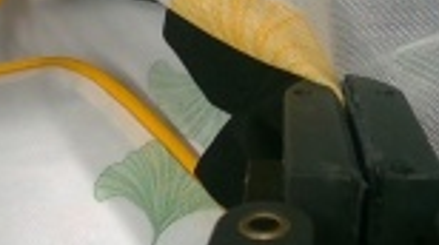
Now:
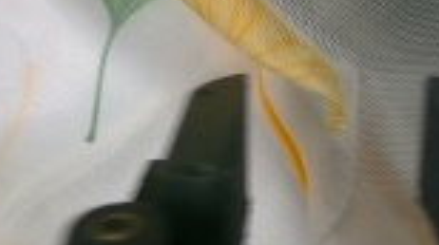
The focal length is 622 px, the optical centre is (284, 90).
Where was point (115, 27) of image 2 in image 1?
[157, 234]
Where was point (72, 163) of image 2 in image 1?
out of view
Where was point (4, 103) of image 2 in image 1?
out of view
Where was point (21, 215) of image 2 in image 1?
out of view
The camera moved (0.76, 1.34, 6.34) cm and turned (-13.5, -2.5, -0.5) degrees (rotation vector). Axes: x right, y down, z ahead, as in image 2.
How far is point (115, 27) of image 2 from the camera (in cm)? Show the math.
In image 1: (157, 234)
Lens distortion: small
Without the rotation = (157, 234) rotated by (13.5, 2.5, 0.5) degrees = (187, 83)
Disparity in x = 187 - 115 = 72 px
Pixels from centre = 187 - 284 = -97 px
Depth = (focal length * move right - pixels from centre * move ahead) / disparity = (622 * 0.76 - (-97) * 6.34) / 72 = (472.72 - (-614.98)) / 72 = 1087.7 / 72 = 15.1 cm
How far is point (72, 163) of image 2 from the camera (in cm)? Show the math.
In image 1: out of view, so can't triangulate
Depth by eye: about 14.6 cm
